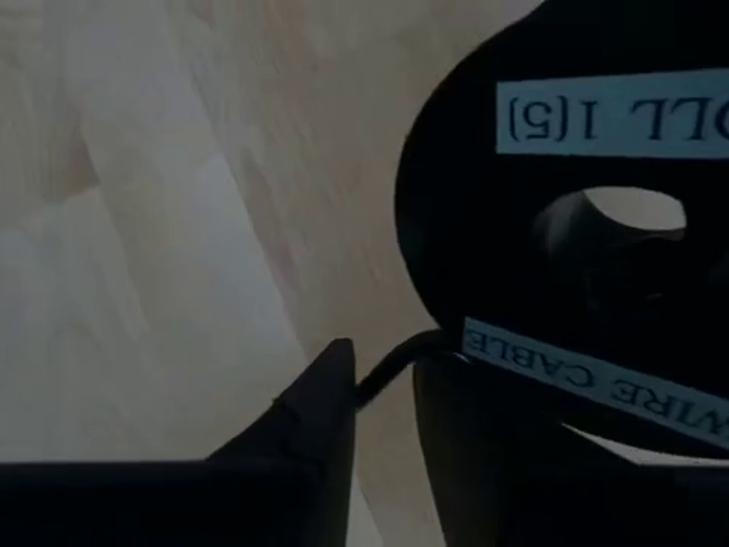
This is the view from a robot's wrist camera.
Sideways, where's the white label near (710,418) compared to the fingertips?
Right 4.0 centimetres.

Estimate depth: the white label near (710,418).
Approx. 6.7 centimetres.

